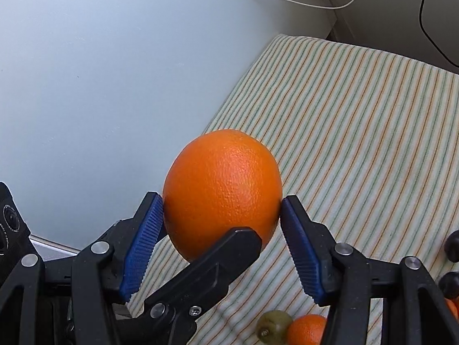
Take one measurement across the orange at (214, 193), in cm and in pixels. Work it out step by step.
True size ≈ 5.7 cm
Endpoints: (163, 203), (281, 181)
Size in pixels = √((281 − 163)² + (203 − 181)²) = 120 px
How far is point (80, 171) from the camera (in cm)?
26.2
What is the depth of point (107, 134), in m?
0.270
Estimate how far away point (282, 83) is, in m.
0.304
